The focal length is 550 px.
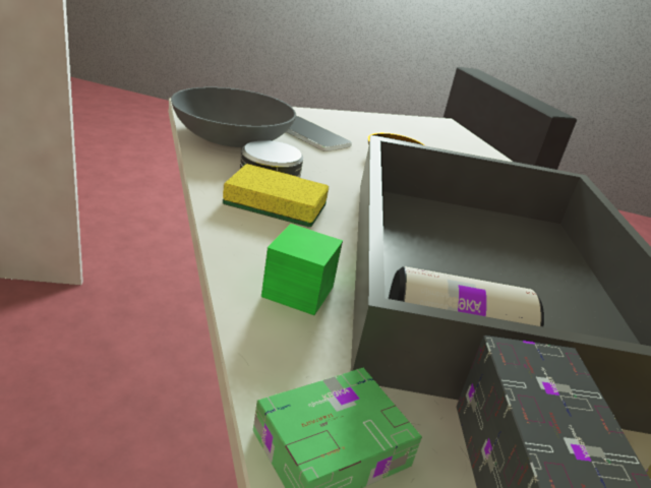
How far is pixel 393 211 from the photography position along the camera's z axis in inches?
28.46

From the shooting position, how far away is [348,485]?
343mm

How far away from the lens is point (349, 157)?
2.900 feet

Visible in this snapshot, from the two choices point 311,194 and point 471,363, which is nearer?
point 471,363

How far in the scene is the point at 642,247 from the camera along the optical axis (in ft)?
1.885

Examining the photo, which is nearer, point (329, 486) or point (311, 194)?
point (329, 486)

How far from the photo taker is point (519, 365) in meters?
0.373

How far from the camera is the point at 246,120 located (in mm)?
923

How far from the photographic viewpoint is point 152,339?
1.421m

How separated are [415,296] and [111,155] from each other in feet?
7.229

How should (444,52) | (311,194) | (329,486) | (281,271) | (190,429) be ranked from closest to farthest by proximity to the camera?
1. (329,486)
2. (281,271)
3. (311,194)
4. (190,429)
5. (444,52)

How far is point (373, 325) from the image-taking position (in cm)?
41.2

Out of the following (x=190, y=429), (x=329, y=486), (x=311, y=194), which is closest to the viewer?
(x=329, y=486)

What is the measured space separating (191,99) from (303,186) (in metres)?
0.321

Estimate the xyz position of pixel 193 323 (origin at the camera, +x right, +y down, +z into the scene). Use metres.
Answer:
(-0.358, 0.217, 1.500)

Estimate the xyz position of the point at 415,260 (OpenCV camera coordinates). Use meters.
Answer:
(0.101, 0.019, 0.620)

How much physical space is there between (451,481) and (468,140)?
2.659 feet

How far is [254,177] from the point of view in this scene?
68.4 cm

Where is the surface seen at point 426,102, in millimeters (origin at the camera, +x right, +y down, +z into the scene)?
(513, -719, 2799)

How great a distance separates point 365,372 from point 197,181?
40.4 cm

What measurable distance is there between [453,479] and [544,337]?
0.122 metres

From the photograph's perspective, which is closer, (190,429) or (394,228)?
(394,228)

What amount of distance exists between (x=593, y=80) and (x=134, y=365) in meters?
2.356
